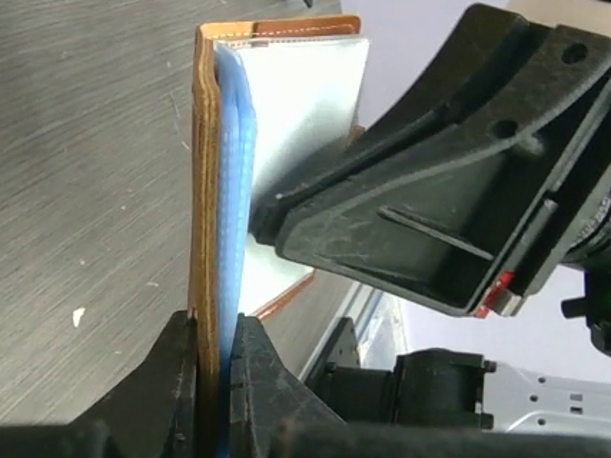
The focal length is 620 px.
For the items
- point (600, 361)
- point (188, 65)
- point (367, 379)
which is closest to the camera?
point (188, 65)

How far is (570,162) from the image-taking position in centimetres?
21.1

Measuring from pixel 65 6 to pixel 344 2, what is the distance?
476 millimetres

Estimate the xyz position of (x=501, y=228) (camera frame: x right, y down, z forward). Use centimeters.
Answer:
(6.4, 0.0, 21.5)

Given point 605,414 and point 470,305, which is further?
point 605,414

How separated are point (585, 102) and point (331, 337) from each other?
1.513 feet

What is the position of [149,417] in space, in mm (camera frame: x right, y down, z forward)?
(-21, 25, 79)

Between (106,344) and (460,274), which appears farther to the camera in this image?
(106,344)

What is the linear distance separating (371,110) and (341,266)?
589 millimetres

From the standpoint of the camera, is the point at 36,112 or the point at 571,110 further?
the point at 36,112

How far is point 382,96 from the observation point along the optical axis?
2.460 feet

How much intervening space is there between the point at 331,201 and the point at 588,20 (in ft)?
0.389

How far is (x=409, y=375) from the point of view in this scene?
1.770 ft

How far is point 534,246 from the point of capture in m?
0.228

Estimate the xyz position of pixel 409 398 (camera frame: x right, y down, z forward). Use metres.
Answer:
(0.085, 0.142, 0.527)

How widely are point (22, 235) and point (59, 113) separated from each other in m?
0.065

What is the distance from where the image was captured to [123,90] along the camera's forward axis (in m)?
0.340

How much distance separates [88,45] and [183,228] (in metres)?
0.129

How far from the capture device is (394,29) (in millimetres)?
717

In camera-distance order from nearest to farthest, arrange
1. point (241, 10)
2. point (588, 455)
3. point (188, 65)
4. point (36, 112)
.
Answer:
point (588, 455)
point (36, 112)
point (188, 65)
point (241, 10)

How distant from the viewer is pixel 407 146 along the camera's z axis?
20.8cm

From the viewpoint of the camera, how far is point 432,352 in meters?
0.549

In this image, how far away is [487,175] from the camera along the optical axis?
21.2cm
